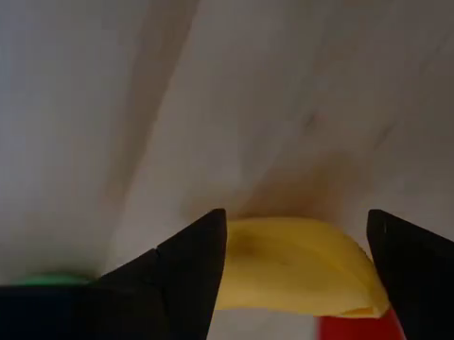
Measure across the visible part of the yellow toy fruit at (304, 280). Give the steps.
Physical span ~ 3.3 cm
Edge pixels: (302, 314), (308, 219)
Span in pixels = sqrt((308 - 302)**2 + (314 - 219)**2) = 95 px
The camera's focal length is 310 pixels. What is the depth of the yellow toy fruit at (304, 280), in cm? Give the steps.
Distance from the camera = focal length * physical span / span in pixels = 310 * 3.3 / 95 = 10.8 cm
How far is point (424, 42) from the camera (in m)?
0.090
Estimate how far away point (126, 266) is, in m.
0.066
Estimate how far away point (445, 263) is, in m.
0.067
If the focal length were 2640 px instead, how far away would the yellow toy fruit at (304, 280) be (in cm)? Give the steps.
Distance from the camera = focal length * physical span / span in pixels = 2640 * 3.3 / 95 = 91.7 cm
